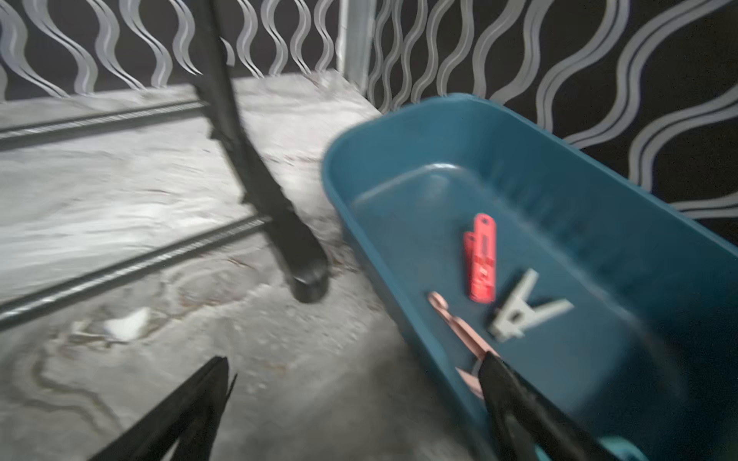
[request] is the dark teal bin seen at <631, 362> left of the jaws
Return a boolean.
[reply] false
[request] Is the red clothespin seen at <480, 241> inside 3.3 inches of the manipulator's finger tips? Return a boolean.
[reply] false
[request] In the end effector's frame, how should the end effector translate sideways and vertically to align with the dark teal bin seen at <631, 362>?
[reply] You'd move 17 centimeters right and 6 centimeters down.
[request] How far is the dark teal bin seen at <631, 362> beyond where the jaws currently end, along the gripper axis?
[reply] 5 centimeters along the approach axis.
